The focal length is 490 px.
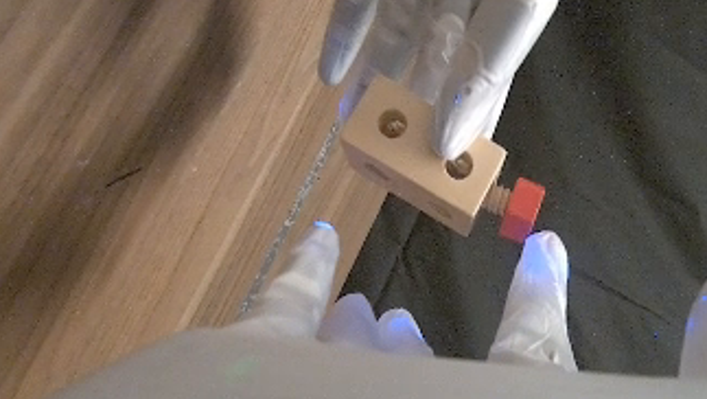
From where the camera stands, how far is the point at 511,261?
0.681 m

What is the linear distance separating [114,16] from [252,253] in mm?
205

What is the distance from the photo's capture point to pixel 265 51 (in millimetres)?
345

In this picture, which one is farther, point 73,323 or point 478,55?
point 73,323

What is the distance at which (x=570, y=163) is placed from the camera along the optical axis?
2.371ft

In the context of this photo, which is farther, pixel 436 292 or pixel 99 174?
pixel 436 292

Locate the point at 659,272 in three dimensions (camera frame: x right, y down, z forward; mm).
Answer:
(461, 96, 644)

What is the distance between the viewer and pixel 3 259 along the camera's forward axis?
240 millimetres

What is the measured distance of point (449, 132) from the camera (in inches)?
7.52

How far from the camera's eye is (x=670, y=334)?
61.2cm

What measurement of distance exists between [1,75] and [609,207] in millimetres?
699

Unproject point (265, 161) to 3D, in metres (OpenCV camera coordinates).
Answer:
(-0.057, -0.023, 0.390)

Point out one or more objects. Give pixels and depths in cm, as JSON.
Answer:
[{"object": "red-headed screw", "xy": [522, 207], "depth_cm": 19.2}]

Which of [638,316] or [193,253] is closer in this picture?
[193,253]

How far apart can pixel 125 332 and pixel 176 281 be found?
0.133 feet

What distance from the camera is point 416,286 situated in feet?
2.262

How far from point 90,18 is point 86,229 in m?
0.088

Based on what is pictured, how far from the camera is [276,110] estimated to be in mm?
378
